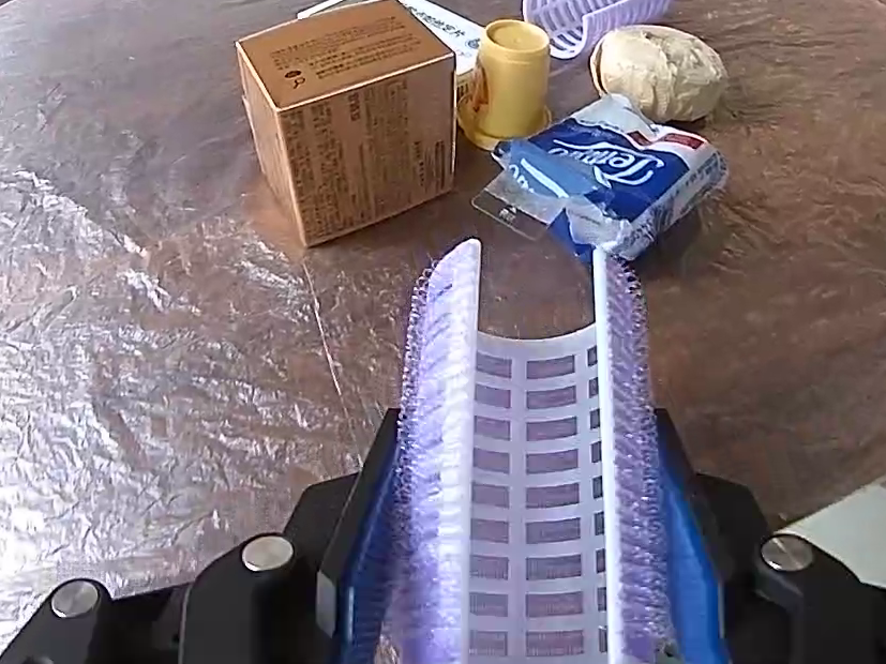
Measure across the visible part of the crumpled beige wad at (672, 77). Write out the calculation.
True span ≈ 5.5 cm
Opposite edges: (602, 38), (719, 104)
Apparent span = sqrt((719 - 602)^2 + (104 - 38)^2) = 134 px
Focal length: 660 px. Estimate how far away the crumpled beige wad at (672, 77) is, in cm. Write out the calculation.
Depth = focal length * true span / apparent span = 660 * 5.5 / 134 = 27.1 cm
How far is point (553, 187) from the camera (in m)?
0.194
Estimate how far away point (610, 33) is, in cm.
26.6
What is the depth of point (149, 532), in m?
0.144
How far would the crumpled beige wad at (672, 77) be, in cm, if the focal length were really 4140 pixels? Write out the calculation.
Depth = focal length * true span / apparent span = 4140 * 5.5 / 134 = 169.9 cm
